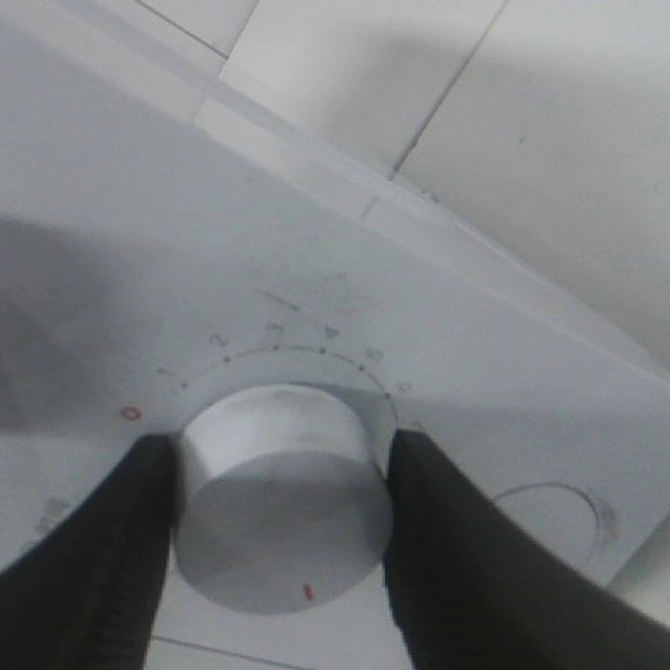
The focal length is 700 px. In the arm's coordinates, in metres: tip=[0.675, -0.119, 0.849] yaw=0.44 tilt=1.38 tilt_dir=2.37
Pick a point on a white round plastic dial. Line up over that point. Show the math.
White round plastic dial: at (285, 510)
Where the gripper would land: (273, 489)
Offset right in the picture ≈ 0.009 m
Offset up in the picture ≈ -0.010 m
Picture right, in the arm's axes = (cos(yaw), sin(yaw)) = (cos(0.44), sin(0.44)) = (0.905, 0.426)
Picture up, in the arm's axes = (-sin(yaw), cos(yaw)) = (-0.426, 0.905)
Move = offset right × picture right + offset up × picture up = 0.009 × (0.905, 0.426) + (-0.010) × (-0.426, 0.905) = (0.012, -0.005) m
Target = tip + move = (0.675, -0.119) + (0.012, -0.005) = (0.687, -0.124) m
Length of the move = √(0.012² + (-0.005)²) = 0.013 m
Lined up before the move (within 0.02 m)? 0.013 < 0.02, so yes
